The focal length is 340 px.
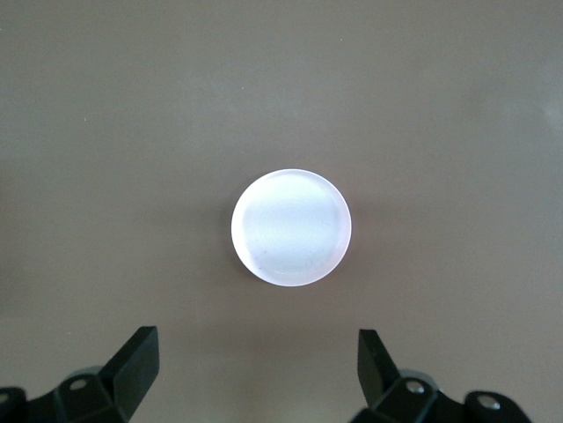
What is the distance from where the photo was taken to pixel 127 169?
0.518 meters

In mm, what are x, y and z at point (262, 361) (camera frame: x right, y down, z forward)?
(-36, 254, 580)

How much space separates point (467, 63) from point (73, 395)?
591 millimetres

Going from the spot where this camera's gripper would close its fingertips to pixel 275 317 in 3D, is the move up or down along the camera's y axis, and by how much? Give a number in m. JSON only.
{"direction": "down", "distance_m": 0.115}

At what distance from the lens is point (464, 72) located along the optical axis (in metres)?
0.503

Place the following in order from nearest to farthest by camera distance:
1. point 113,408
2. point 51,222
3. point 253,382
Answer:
point 113,408
point 51,222
point 253,382

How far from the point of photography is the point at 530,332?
58.0cm

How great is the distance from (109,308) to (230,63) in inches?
17.14

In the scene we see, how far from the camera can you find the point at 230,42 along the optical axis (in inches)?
19.26

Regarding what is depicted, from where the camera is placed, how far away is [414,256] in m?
0.552

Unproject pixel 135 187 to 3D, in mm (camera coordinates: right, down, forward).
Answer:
(-229, -39, 523)

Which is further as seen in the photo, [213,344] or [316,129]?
[213,344]

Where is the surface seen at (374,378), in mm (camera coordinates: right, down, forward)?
(33, 59, 122)

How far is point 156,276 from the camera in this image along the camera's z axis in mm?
549

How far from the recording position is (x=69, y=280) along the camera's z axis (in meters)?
0.546

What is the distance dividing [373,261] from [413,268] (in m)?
0.069

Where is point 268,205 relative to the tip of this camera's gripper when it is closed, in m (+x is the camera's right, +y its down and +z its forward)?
(-0.012, -0.071, 0.366)

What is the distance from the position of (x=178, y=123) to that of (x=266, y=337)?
0.373m

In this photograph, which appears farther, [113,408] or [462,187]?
[462,187]

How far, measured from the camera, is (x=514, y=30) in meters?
0.495

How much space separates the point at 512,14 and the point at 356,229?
38.5 cm

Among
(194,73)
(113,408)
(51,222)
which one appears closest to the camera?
(113,408)

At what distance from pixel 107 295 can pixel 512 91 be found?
0.710m

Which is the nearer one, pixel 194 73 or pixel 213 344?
pixel 194 73

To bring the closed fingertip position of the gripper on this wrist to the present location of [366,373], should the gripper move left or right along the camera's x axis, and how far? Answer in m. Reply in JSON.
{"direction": "right", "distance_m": 0.044}

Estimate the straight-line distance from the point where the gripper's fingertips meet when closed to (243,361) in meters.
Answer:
0.462

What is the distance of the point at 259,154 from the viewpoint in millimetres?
518
